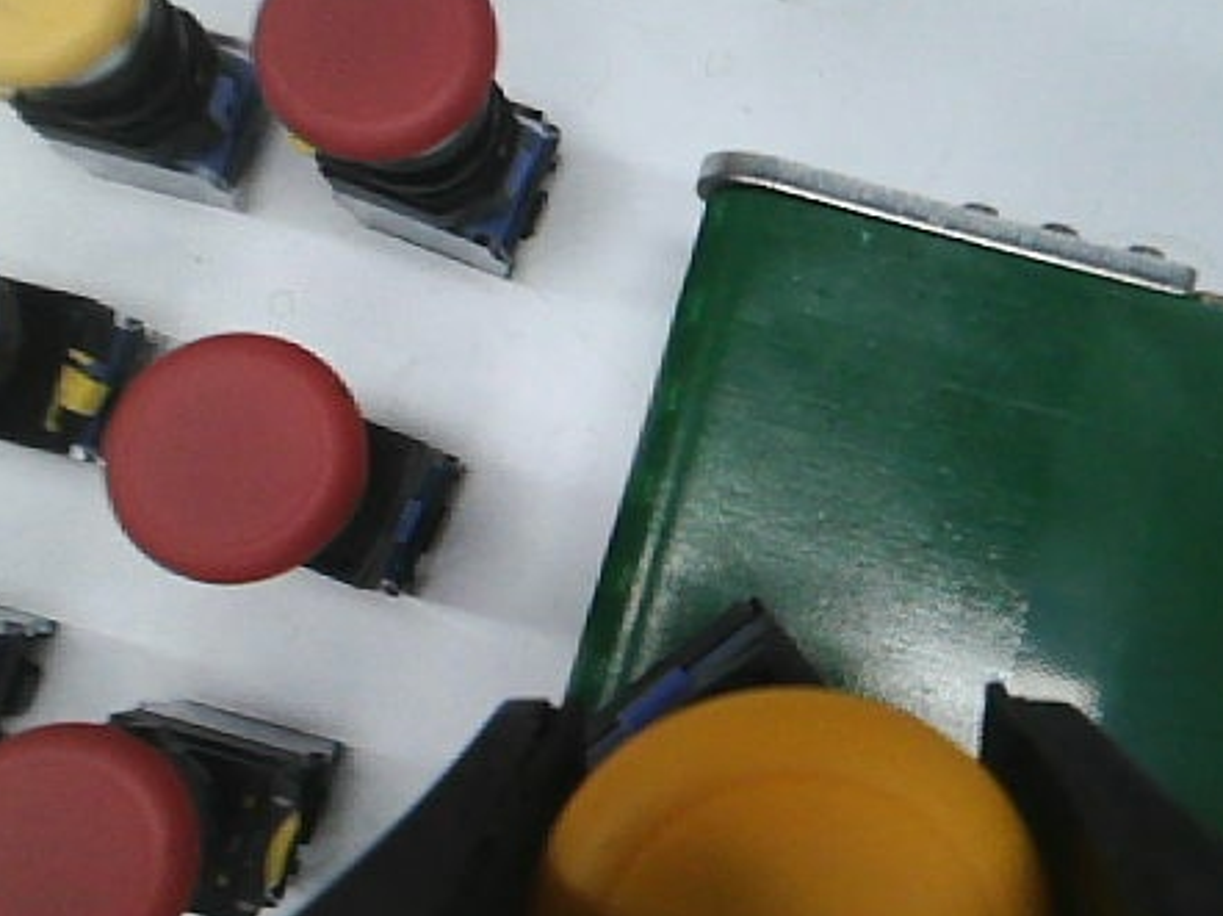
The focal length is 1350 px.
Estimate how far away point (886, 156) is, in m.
0.29
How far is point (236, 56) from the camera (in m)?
0.26
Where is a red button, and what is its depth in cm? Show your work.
Location: (377, 29)
Opposite edges: (255, 47), (496, 47)
Size in pixels = 496 - 255 = 241 px
Physical size: about 3.7 cm
Depth = focal length * physical size / size in pixels = 1350 * 3.7 / 241 = 20.7 cm
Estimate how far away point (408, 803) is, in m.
0.27
